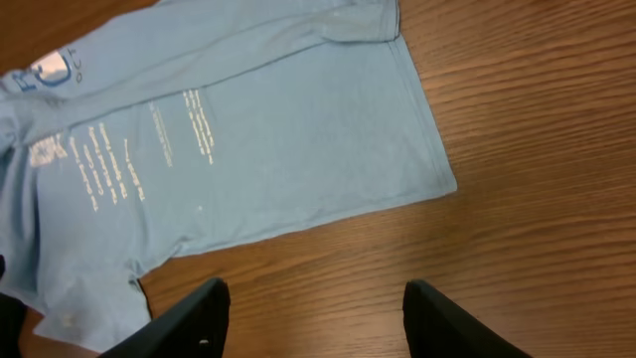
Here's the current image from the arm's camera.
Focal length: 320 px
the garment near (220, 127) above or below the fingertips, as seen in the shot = above
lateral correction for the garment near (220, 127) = left
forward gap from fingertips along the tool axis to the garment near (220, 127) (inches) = 12
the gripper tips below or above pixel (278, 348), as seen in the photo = above
